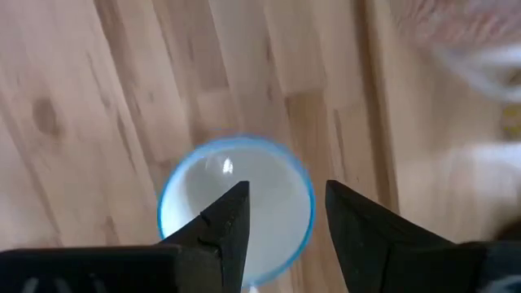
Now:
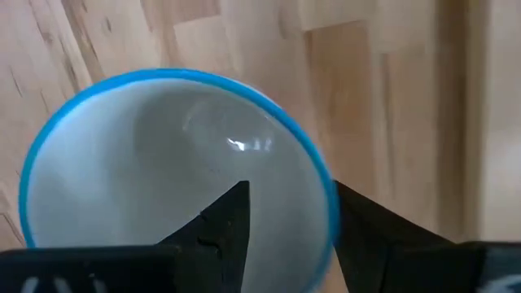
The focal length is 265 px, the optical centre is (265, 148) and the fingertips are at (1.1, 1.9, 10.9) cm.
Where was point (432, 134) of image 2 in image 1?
[370, 160]
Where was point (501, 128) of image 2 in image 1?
[406, 159]
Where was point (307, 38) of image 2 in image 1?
[286, 100]
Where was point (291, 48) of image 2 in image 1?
[275, 107]
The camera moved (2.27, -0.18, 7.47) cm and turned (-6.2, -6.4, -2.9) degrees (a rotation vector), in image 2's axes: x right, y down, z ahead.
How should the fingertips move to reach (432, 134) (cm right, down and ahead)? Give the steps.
Match in image 1: (370, 160)
Lens distortion: small
Corrected for the turn = (370, 160) rotated by (6.2, 6.4, 2.9) degrees = (406, 138)
Parallax in x = 406 - 432 = -26 px
Pixels from centre = 406 - 265 = 141 px
Depth = (focal length * move right - pixels from centre * move ahead) / parallax = (265 * 2.27 - 141 * 7.47) / (-26) = (601.55 - 1053.27) / (-26) = -451.72 / (-26) = 17.4 cm
Right of the camera = (x - centre x) * depth / focal length = (432 - 265) * 17.4 / 265 = 11.0 cm
Down from the camera = (y - centre y) * depth / focal length = (134 - 148) * 17.4 / 265 = -0.9 cm
From the fingertips = (right, down, depth) - fingertips = (11.0, -0.9, 17.4) - (1.1, 1.9, 10.9) = (9.9, -2.8, 6.5) cm
Between the fingers? no
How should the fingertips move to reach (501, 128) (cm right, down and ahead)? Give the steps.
Match in image 1: (406, 159)
Lens distortion: small
Corrected for the turn = (406, 159) rotated by (6.2, 6.4, 2.9) degrees = (446, 138)
Parallax in x = 446 - 501 = -55 px
Pixels from centre = 446 - 265 = 181 px
Depth = (focal length * move right - pixels from centre * move ahead) / parallax = (265 * 2.27 - 181 * 7.47) / (-55) = (601.55 - 1352.07) / (-55) = -750.52 / (-55) = 13.6 cm
Right of the camera = (x - centre x) * depth / focal length = (501 - 265) * 13.6 / 265 = 12.1 cm
Down from the camera = (y - centre y) * depth / focal length = (128 - 148) * 13.6 / 265 = -1.0 cm
From the fingertips = (right, down, depth) - fingertips = (12.1, -1.0, 13.6) - (1.1, 1.9, 10.9) = (11.0, -2.9, 2.7) cm
Between the fingers? no
